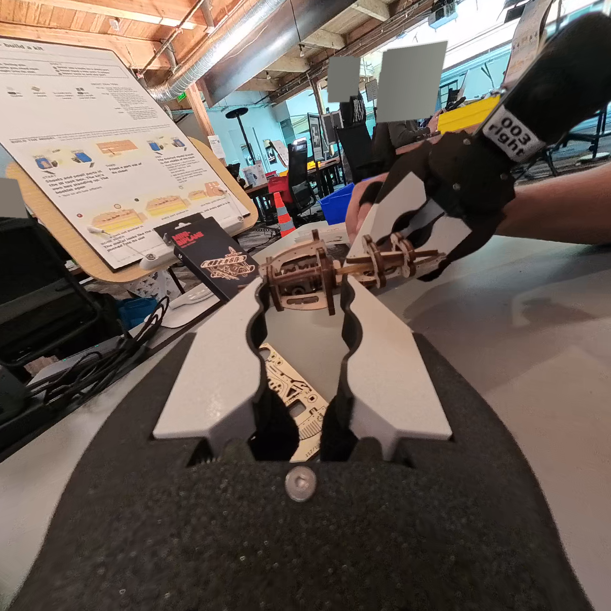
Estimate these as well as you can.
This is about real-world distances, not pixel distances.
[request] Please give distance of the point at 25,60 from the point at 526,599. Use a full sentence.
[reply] The Euclidean distance from the point at 25,60 to the point at 526,599 measures 78.4 cm.
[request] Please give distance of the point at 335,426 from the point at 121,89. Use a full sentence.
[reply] The Euclidean distance from the point at 335,426 to the point at 121,89 measures 72.1 cm.
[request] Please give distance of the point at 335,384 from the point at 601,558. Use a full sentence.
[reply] The Euclidean distance from the point at 335,384 to the point at 601,558 measures 17.0 cm.
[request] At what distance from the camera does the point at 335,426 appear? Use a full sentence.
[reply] The camera's distance to the point at 335,426 comes out to 20.0 cm.
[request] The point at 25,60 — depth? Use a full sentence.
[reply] The camera sees the point at 25,60 at a depth of 43.1 cm.
